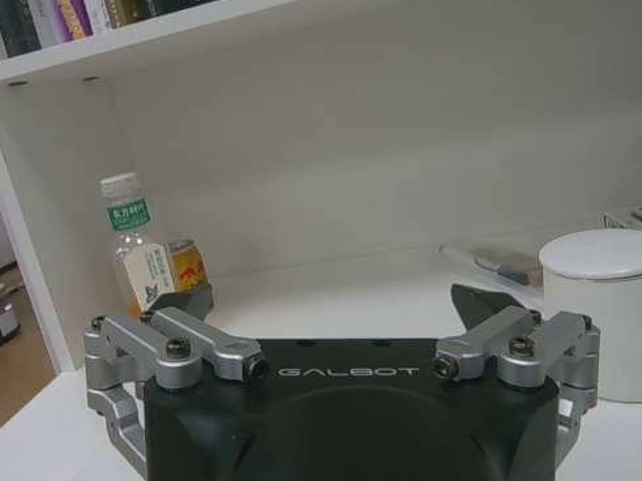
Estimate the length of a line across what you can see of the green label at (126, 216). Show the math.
Actual size ≈ 3.9 cm
Opposite edges: (110, 221), (147, 211)
Apparent size = √((147 − 110)² + (221 − 211)²) = 38 px
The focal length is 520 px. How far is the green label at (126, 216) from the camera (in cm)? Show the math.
Distance from the camera = focal length × actual size ÷ apparent size = 520 × 3.9 ÷ 38 = 53.4 cm
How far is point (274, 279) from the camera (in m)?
0.701
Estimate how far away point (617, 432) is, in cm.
31.7
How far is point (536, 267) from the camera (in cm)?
52.0
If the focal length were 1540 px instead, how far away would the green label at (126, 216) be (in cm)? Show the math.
Distance from the camera = focal length × actual size ÷ apparent size = 1540 × 3.9 ÷ 38 = 158.1 cm
